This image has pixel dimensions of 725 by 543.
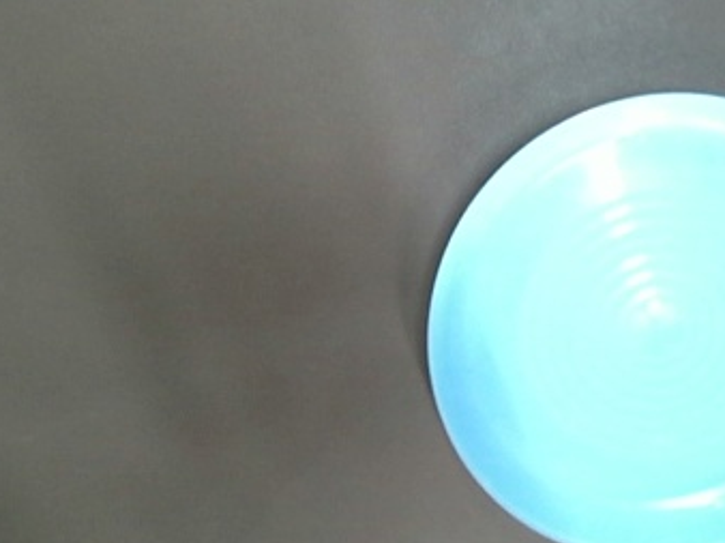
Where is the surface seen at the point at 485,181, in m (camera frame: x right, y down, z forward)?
(0.049, -0.035, 0.323)

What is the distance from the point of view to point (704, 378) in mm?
321

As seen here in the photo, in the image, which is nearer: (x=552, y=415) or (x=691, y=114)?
(x=691, y=114)

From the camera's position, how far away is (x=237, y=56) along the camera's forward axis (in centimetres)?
32.4

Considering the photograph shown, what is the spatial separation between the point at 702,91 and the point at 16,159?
265 mm

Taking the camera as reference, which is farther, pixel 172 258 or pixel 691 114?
pixel 172 258

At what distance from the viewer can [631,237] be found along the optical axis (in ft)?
1.035

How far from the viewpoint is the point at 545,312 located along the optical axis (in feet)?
1.061

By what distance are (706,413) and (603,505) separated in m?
0.057

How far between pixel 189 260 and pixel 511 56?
0.484 ft

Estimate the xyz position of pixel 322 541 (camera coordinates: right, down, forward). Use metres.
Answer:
(-0.016, 0.114, 0.350)

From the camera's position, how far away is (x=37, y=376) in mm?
349

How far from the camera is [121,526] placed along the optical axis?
35.6 centimetres

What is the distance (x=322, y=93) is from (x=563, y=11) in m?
0.096

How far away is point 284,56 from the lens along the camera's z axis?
0.322m

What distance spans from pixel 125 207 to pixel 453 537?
188 millimetres

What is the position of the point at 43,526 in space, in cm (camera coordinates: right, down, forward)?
(-13.1, 10.6, 35.8)

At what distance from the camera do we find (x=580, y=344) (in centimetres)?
32.5

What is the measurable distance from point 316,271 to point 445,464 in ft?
0.314

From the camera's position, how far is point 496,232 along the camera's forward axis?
318mm
